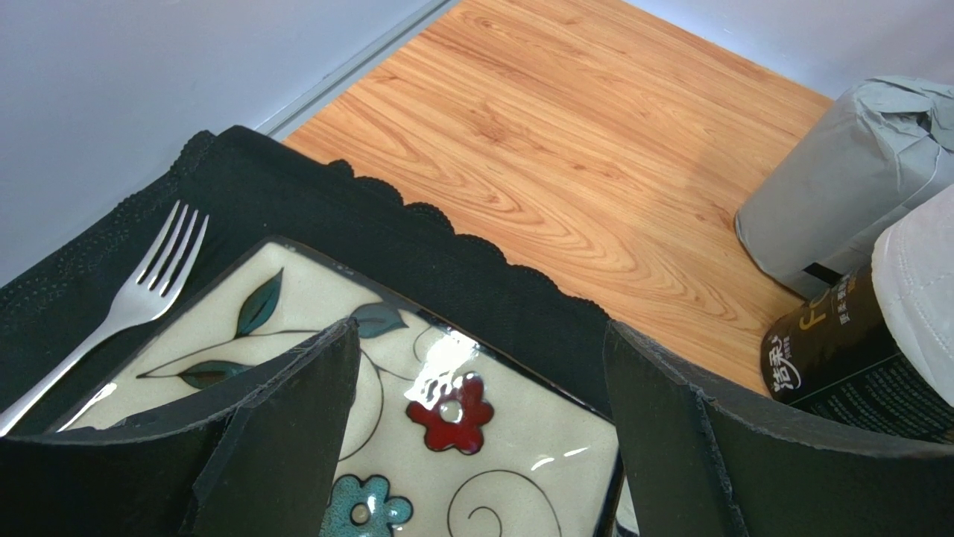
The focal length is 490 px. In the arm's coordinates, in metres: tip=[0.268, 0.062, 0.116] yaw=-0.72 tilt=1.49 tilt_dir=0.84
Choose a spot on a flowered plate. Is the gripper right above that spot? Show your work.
Flowered plate: at (478, 456)
Going straight down, the gripper lands at: (445, 425)
Offset right in the image ≈ 0.015 m
Offset up in the image ≈ -0.013 m
Image right, in the arm's axes = (cos(yaw), sin(yaw)) = (cos(-0.72), sin(-0.72)) = (0.752, -0.659)
Image up, in the arm's axes = (-sin(yaw), cos(yaw)) = (0.659, 0.752)
Move = offset right × image right + offset up × image up = 0.015 × (0.752, -0.659) + (-0.013) × (0.659, 0.752) = (0.003, -0.020) m
Goal = tip + move = (0.268, 0.062) + (0.003, -0.020) = (0.271, 0.042) m
Distance to move = √(0.003² + (-0.020)²) = 0.02022 m
Lined up (within 0.02 m)? 0.02022 ≥ 0.02, so no
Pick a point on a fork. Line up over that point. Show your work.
Fork: at (147, 295)
Going straight down, the gripper lands at: (445, 425)
Offset right in the image ≈ -0.152 m
Offset up in the image ≈ 0.055 m
Image right, in the arm's axes = (cos(yaw), sin(yaw)) = (cos(-0.72), sin(-0.72)) = (0.752, -0.659)
Image up, in the arm's axes = (-sin(yaw), cos(yaw)) = (0.659, 0.752)
Move = offset right × image right + offset up × image up = -0.152 × (0.752, -0.659) + 0.055 × (0.659, 0.752) = (-0.078, 0.142) m
Goal = tip + move = (0.268, 0.062) + (-0.078, 0.142) = (0.190, 0.204) m
Distance to move = √((-0.078)² + 0.142²) = 0.162 m
Lined up before moving (within 0.02 m)? 0.162 ≥ 0.02, so no
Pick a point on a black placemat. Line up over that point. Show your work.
Black placemat: at (266, 191)
Going straight down, the gripper lands at: (445, 425)
Offset right in the image ≈ -0.111 m
Offset up in the image ≈ 0.125 m
Image right, in the arm's axes = (cos(yaw), sin(yaw)) = (cos(-0.72), sin(-0.72)) = (0.752, -0.659)
Image up, in the arm's axes = (-sin(yaw), cos(yaw)) = (0.659, 0.752)
Move = offset right × image right + offset up × image up = -0.111 × (0.752, -0.659) + 0.125 × (0.659, 0.752) = (-0.001, 0.167) m
Goal = tip + move = (0.268, 0.062) + (-0.001, 0.167) = (0.267, 0.229) m
Distance to move = √((-0.001)² + 0.167²) = 0.167 m
Lined up before moving (within 0.02 m)? 0.167 ≥ 0.02, so no
